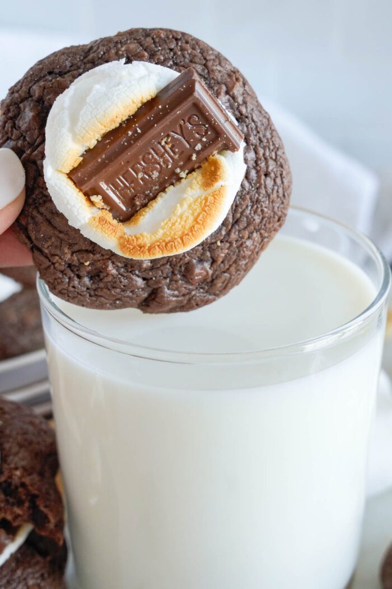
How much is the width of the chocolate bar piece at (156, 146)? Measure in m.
0.016 metres

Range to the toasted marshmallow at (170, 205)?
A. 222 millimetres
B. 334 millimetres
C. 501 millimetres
A

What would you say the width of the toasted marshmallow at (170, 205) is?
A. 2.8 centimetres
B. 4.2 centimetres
B

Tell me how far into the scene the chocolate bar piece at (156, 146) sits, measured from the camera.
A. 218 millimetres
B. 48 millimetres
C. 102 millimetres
A

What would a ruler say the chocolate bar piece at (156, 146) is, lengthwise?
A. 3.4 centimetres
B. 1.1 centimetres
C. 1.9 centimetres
A

